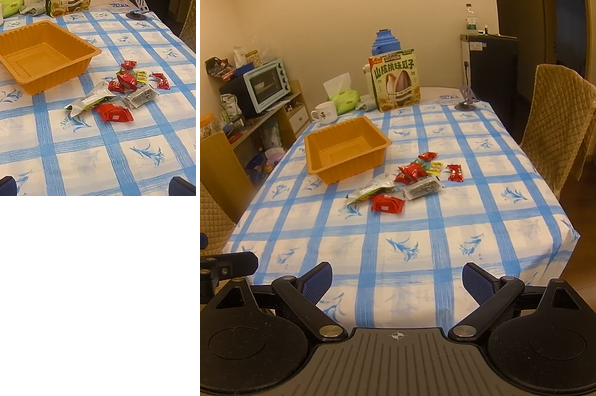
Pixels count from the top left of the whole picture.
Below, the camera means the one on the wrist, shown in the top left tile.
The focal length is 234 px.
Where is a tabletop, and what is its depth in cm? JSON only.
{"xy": [67, 174], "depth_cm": 37.7}
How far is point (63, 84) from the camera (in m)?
0.543
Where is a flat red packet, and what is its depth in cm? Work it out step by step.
Location: (115, 112)
Endpoints: (97, 112), (130, 112)
Apparent size = 130 − 97 = 33 px
Real size ≈ 6.6 cm
Depth = focal length × real size / apparent size = 234 × 6.6 / 33 = 46.8 cm
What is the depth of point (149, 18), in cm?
88.6
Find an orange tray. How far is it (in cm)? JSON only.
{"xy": [42, 58], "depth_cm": 62.0}
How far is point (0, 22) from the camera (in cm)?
78.2
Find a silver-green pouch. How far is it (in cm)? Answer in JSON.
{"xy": [89, 102], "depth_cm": 46.9}
